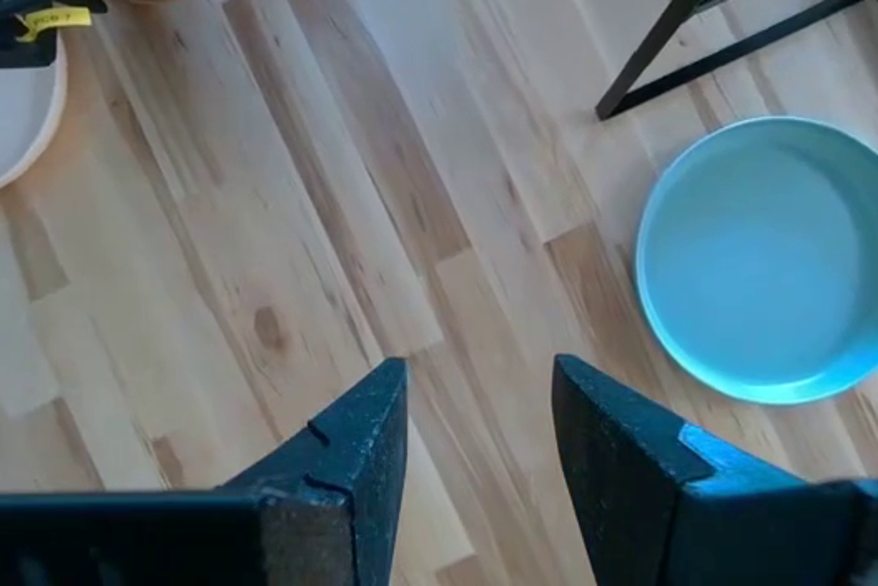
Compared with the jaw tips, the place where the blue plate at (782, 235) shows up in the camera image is higher.
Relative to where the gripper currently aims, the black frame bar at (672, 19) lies 3.8 in to the right and 3.3 in up.
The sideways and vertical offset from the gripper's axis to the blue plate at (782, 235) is 9.0 in to the right and 1.6 in down.
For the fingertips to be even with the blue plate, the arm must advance 10.3 in.
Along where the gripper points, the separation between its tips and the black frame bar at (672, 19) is 6.7 in.
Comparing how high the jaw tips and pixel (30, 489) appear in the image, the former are higher.
